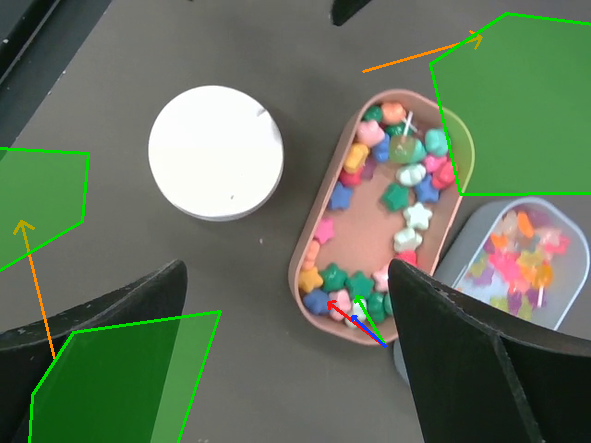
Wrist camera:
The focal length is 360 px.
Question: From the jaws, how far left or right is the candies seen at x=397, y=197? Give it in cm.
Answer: Right by 9 centimeters

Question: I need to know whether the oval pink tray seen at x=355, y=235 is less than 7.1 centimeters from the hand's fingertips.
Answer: Nope

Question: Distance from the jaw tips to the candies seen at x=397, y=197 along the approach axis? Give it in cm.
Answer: 13 centimeters

